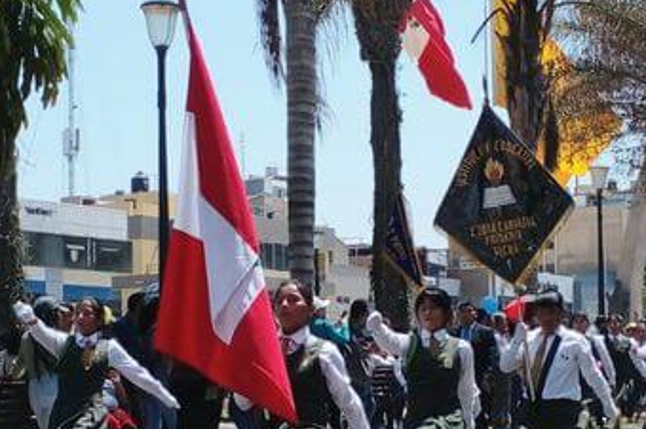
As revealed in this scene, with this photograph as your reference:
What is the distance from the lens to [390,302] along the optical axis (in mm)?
24274

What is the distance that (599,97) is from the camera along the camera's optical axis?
34.1 meters

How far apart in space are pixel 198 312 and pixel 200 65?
1400 mm

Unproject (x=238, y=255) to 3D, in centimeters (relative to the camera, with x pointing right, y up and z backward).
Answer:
(-46, -23, -823)

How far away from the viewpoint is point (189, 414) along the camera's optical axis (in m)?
16.4

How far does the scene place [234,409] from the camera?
17.9m

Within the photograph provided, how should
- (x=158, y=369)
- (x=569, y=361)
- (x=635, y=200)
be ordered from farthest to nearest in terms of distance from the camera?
(x=635, y=200) → (x=158, y=369) → (x=569, y=361)

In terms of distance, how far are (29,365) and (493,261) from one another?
25.1 ft

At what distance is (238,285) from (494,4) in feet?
51.9

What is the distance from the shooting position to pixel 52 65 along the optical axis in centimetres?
1247

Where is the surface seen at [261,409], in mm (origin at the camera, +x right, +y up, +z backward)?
(-335, -1055, -8070)

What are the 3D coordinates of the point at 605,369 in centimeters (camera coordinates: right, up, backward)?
(377, -207, -1989)

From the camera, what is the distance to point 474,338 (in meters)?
19.2

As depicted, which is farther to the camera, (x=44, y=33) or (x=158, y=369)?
(x=158, y=369)

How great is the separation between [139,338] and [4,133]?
4.18 metres

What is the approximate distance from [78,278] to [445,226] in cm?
4506

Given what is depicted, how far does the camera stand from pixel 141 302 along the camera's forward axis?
1633cm

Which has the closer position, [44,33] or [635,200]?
[44,33]

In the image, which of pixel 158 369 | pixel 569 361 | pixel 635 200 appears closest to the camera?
pixel 569 361

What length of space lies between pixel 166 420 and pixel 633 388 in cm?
989

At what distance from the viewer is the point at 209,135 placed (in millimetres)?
8462

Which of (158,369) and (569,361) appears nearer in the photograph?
(569,361)

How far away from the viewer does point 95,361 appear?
33.2ft
